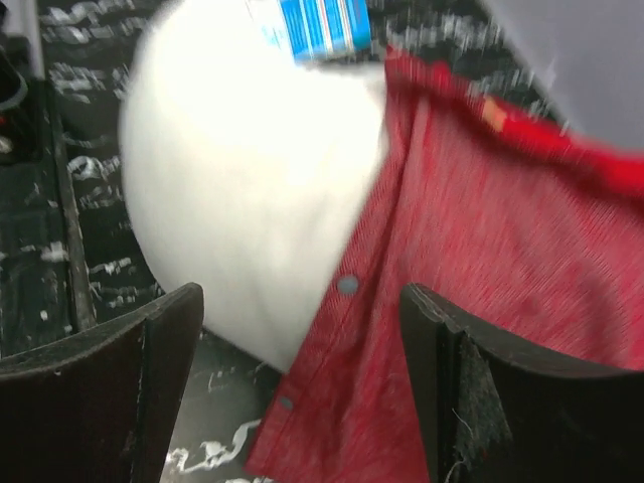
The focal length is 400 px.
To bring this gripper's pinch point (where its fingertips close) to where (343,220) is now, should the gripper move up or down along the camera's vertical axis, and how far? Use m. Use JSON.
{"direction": "up", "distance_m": 0.030}

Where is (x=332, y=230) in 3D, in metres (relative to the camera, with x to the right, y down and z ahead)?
(0.006, -0.008, 0.225)

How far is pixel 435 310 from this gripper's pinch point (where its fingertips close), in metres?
0.06

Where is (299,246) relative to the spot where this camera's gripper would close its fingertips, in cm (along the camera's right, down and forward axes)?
(-0.6, -1.6, 8.5)

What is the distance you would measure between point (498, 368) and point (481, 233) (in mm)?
144

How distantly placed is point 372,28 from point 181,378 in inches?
25.23

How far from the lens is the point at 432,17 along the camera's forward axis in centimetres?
65.3

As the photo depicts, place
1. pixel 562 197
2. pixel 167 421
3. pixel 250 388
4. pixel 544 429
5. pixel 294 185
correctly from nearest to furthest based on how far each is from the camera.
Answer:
pixel 544 429
pixel 167 421
pixel 562 197
pixel 294 185
pixel 250 388

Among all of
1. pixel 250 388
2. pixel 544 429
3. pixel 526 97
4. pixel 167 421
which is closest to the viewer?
pixel 544 429

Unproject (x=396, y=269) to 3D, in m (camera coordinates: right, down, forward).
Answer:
(0.039, 0.013, 0.208)

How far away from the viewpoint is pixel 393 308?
21.2 cm

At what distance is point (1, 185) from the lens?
0.44m

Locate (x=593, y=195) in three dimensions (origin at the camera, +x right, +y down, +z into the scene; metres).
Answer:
(0.132, -0.024, 0.192)

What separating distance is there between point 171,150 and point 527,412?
24.6 centimetres

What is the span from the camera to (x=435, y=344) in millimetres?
106

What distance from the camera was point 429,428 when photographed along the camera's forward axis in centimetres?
11.3

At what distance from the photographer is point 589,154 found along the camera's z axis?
18.6cm

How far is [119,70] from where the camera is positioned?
52.3 centimetres

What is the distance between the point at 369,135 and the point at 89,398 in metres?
0.18

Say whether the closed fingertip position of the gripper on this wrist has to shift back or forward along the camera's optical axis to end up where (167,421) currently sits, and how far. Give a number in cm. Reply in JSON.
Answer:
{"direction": "back", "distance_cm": 3.9}

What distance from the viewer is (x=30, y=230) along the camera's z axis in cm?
42.9

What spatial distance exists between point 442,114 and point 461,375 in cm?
15.9

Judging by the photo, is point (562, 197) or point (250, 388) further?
point (250, 388)

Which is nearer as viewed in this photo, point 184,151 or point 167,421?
point 167,421

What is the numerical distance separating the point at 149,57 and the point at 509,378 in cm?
27.6

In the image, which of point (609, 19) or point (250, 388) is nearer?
point (250, 388)

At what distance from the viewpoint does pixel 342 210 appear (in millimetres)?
221
